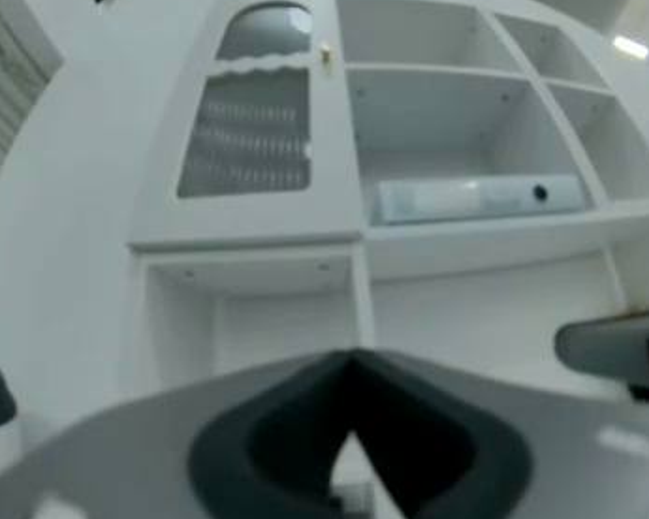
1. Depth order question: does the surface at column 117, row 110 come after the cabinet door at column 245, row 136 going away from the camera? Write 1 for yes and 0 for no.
1
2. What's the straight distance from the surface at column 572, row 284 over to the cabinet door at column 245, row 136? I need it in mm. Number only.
738
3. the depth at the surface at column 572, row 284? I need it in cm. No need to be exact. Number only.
52
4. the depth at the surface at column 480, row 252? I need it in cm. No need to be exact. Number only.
42
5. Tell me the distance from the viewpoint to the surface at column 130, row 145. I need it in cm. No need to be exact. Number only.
68
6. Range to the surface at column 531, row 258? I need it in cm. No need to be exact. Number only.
49
